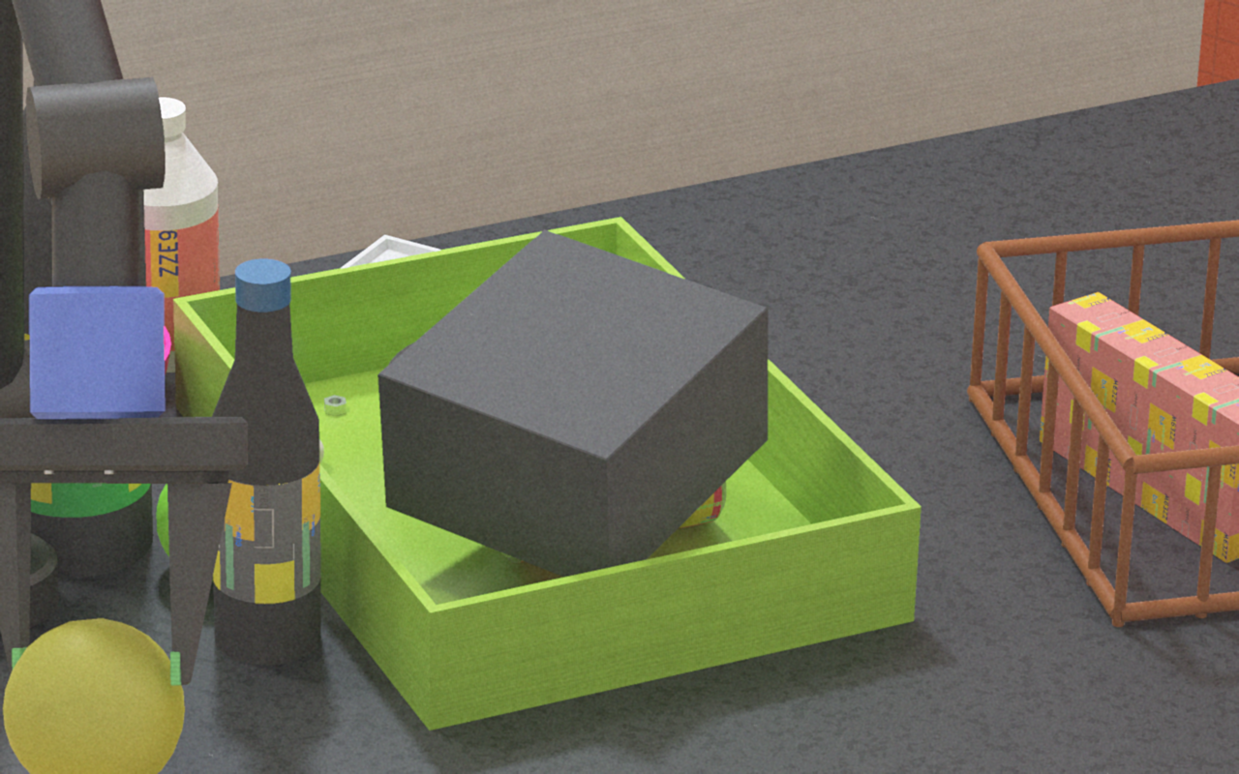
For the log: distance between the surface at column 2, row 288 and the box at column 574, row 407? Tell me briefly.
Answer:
approx 0.32 meters
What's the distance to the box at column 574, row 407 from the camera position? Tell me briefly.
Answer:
About 2.55 meters from the camera.
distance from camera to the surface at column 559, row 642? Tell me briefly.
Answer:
Its depth is about 2.53 meters.
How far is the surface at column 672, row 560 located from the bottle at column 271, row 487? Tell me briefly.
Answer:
Somewhere around 0.22 meters.
